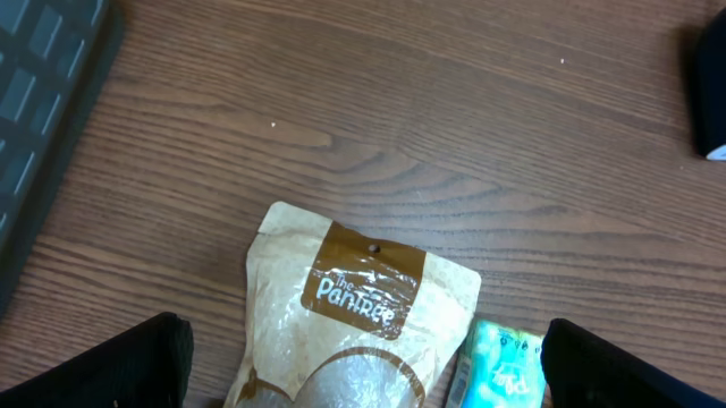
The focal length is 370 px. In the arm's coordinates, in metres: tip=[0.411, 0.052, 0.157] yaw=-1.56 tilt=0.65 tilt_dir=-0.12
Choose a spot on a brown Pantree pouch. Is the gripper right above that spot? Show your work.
Brown Pantree pouch: pixel (361, 304)
Going straight down, the gripper lands at: (339, 299)
Offset right in the picture ≈ 0.014 m
Offset up in the picture ≈ -0.003 m
Picture right, in the arm's axes = (cos(yaw), sin(yaw)) = (cos(-1.56), sin(-1.56)) = (0.011, -1.000)
Picture up, in the arm's axes = (-sin(yaw), cos(yaw)) = (1.000, 0.011)
Move = offset right × picture right + offset up × picture up = 0.014 × (0.011, -1.000) + (-0.003) × (1.000, 0.011) = (-0.003, -0.014) m
Goal = tip + move = (0.411, 0.052) + (-0.003, -0.014) = (0.408, 0.038) m
Length of the move = √((-0.003)² + (-0.014)²) = 0.014 m
Lined up (within 0.02 m)? 0.014 < 0.02, so yes
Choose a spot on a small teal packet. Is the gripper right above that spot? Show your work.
Small teal packet: pixel (500, 381)
Going straight down, the gripper lands at: (339, 299)
Offset right in the picture ≈ 0.102 m
Offset up in the picture ≈ -0.050 m
Picture right, in the arm's axes = (cos(yaw), sin(yaw)) = (cos(-1.56), sin(-1.56)) = (0.011, -1.000)
Picture up, in the arm's axes = (-sin(yaw), cos(yaw)) = (1.000, 0.011)
Move = offset right × picture right + offset up × picture up = 0.102 × (0.011, -1.000) + (-0.050) × (1.000, 0.011) = (-0.049, -0.103) m
Goal = tip + move = (0.411, 0.052) + (-0.049, -0.103) = (0.362, -0.051) m
Length of the move = √((-0.049)² + (-0.103)²) = 0.114 m
Lined up (within 0.02 m)? 0.114 ≥ 0.02, so no
